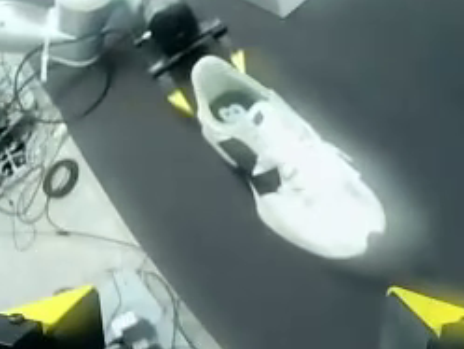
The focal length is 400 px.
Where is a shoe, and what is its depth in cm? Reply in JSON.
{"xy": [312, 195], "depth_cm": 39.3}
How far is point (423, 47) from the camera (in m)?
0.541
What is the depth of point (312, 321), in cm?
39.6
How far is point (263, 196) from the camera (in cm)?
43.1
